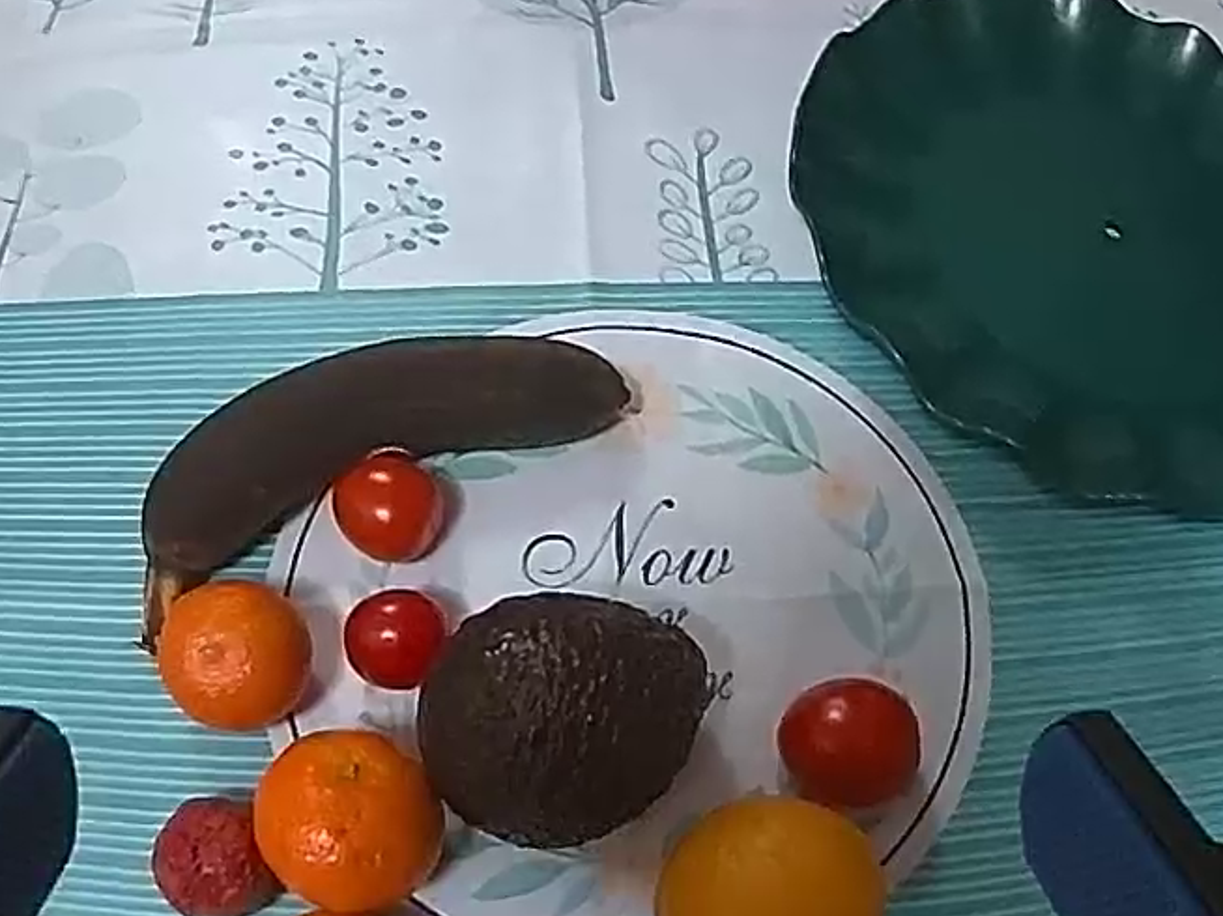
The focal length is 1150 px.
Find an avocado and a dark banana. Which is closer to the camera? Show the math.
Avocado: at (561, 718), depth ≈ 24.0 cm
Dark banana: at (356, 412), depth ≈ 31.3 cm
Depths: 24.0 < 31.3
Closer to the camera: avocado
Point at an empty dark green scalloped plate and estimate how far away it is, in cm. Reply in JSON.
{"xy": [1104, 234], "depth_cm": 37.1}
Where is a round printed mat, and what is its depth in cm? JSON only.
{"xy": [786, 477], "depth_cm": 33.1}
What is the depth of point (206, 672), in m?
0.271
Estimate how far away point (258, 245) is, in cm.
38.2
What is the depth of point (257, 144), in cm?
40.9
